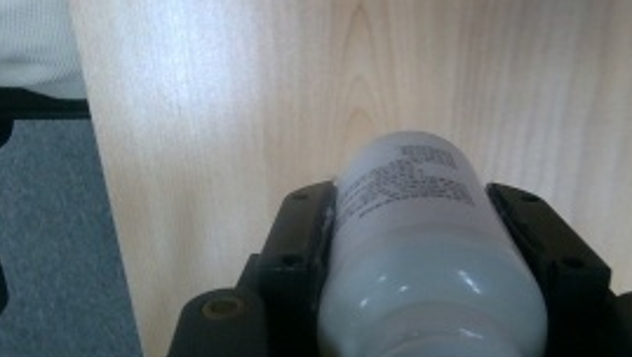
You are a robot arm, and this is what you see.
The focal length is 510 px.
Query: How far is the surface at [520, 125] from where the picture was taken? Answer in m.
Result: 0.243 m.
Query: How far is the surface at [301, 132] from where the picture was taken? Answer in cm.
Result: 24.9 cm.
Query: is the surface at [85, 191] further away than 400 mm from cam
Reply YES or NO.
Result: YES.
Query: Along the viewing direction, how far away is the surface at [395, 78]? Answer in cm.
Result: 23.8 cm.
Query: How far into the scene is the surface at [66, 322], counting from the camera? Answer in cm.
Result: 100.2 cm.
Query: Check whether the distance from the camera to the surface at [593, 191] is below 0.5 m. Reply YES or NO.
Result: YES.
